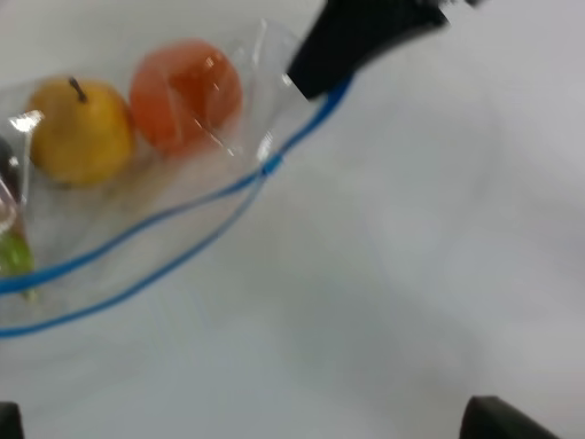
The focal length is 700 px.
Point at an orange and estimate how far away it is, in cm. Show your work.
Pixel: (186, 94)
Endpoints: (134, 119), (234, 69)
Apparent span = sqrt((234 - 134)^2 + (119 - 69)^2) = 112 px
Physical span ≈ 7.6 cm
Depth = focal length * physical span / apparent span = 700 * 7.6 / 112 = 47.5 cm
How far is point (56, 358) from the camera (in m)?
0.408
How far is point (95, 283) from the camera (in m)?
0.437
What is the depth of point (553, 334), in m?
0.393
